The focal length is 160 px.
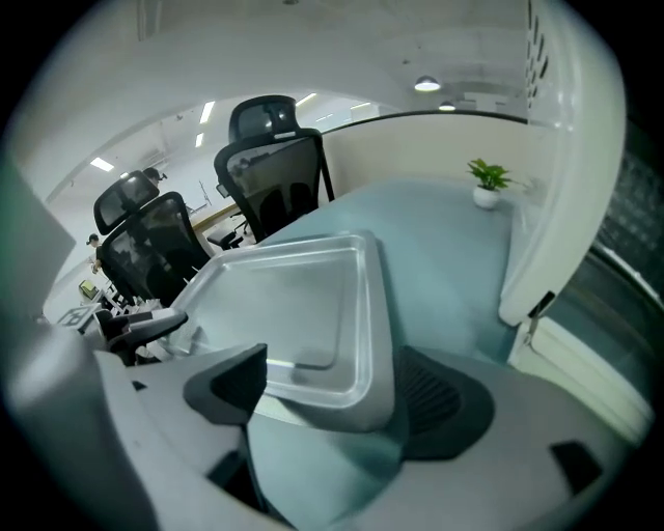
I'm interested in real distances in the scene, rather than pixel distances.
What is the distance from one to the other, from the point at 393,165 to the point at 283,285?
688 millimetres

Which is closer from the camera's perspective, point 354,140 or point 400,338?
point 400,338

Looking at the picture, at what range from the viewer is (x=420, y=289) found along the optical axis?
0.14m

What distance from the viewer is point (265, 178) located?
54.7 cm

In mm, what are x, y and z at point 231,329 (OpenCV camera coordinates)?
(-117, 70, 155)

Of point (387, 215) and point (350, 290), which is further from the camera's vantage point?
point (387, 215)

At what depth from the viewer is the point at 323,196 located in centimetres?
95.4

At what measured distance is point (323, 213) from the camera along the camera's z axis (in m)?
0.36

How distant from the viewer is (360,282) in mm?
169

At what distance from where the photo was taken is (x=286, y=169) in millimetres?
608

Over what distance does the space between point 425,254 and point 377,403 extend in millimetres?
167

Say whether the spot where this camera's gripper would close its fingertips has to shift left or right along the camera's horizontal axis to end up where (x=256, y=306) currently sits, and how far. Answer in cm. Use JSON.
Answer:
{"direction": "left", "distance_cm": 8.6}

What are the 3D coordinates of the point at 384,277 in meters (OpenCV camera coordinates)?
(0.055, 0.010, 0.165)

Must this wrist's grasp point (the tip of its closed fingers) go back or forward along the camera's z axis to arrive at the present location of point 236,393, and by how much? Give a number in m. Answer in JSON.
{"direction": "back", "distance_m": 0.056}

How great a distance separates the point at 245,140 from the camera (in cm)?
40.1

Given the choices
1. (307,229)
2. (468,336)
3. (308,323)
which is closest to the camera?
(468,336)

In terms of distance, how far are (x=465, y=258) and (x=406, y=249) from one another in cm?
7.5

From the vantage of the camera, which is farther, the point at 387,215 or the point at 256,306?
the point at 387,215

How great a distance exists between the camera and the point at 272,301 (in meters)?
0.18

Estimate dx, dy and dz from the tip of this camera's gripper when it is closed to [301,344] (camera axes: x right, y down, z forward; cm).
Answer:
(-2.2, 1.5, 2.2)

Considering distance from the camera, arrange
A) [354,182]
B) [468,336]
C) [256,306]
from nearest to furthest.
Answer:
[468,336] → [256,306] → [354,182]

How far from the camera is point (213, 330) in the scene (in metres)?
0.16

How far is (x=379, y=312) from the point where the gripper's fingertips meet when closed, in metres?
0.05

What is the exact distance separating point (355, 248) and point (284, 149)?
61.3 cm

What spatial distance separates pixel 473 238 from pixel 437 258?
86 millimetres

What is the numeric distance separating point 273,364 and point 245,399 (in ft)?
0.21

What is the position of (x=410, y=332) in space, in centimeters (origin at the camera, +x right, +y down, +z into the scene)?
(6.2, 5.2, 11.4)
